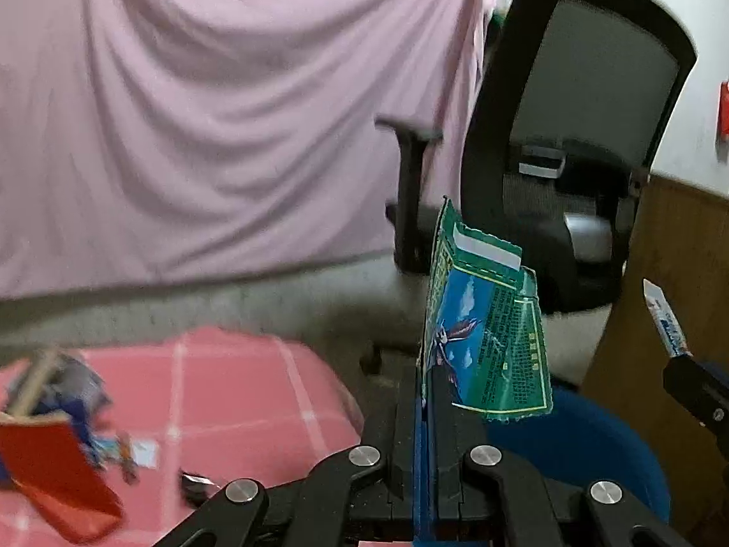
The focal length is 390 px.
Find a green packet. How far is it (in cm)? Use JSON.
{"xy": [481, 329], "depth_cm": 13.4}
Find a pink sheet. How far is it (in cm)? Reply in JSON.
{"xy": [152, 92], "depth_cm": 74.5}
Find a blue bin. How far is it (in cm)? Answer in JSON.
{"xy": [576, 444], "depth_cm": 37.5}
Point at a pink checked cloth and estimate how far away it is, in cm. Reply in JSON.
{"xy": [226, 404], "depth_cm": 26.6}
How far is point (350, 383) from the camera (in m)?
1.063
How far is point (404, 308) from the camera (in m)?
1.352
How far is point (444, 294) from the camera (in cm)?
13.2
